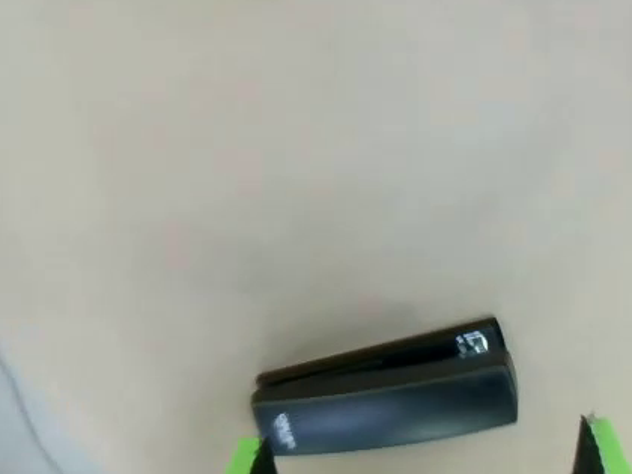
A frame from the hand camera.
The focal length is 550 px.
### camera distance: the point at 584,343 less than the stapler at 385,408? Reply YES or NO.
NO.

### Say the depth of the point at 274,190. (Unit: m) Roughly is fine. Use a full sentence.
The point at 274,190 appears at a camera distance of 0.26 meters.

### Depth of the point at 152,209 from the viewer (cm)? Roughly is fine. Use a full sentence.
The point at 152,209 is at a depth of 26 centimeters.

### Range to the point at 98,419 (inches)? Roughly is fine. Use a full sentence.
The z-distance from the camera to the point at 98,419 is 11 inches.

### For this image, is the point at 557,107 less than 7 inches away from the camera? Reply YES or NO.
NO.

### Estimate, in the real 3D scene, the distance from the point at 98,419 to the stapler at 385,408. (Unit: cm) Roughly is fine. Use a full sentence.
The distance separating the point at 98,419 and the stapler at 385,408 is roughly 17 centimeters.

